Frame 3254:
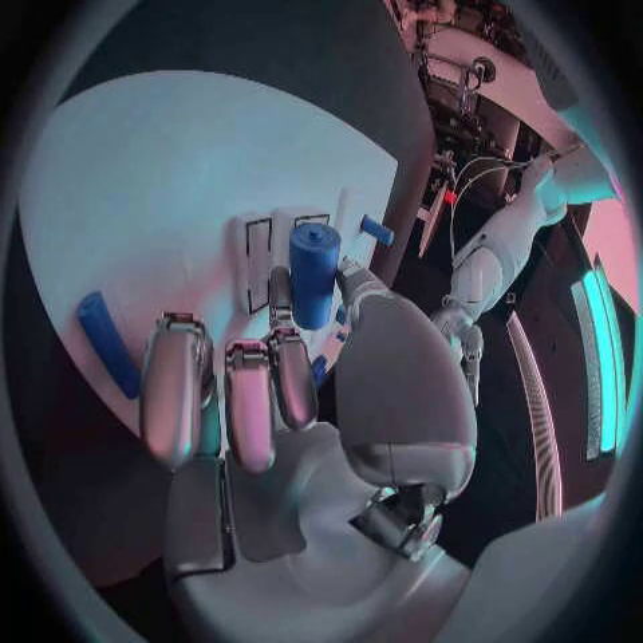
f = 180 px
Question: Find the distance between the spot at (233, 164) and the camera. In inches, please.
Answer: 3.1 inches

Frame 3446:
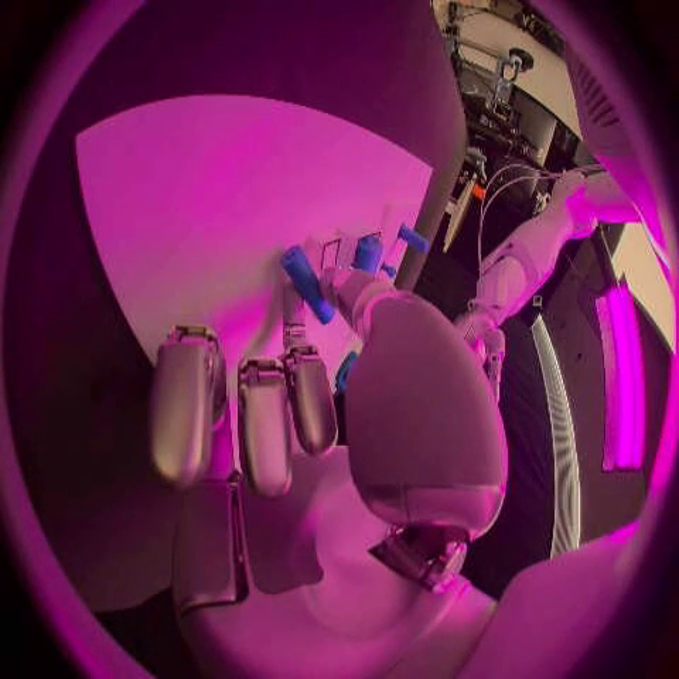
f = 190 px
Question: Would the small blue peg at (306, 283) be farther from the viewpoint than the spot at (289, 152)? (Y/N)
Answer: Y

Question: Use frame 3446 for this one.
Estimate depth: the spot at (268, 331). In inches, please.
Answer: 5.4 inches

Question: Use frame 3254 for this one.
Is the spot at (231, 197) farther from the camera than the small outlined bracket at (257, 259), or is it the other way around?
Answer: The small outlined bracket at (257, 259)

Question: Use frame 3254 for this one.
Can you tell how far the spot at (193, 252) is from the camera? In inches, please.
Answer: 3.3 inches

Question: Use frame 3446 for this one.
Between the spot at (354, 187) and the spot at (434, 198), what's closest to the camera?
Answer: The spot at (354, 187)

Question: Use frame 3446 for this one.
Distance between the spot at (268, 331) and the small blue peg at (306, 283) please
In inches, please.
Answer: 1.7 inches

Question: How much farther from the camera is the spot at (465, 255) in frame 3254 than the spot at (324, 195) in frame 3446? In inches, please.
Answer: 6.6 inches

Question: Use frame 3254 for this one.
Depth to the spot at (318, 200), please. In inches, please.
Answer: 5.7 inches

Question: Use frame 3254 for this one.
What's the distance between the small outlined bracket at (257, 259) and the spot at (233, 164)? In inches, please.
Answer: 1.9 inches

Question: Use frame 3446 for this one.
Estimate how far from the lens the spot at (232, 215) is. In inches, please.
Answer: 2.9 inches

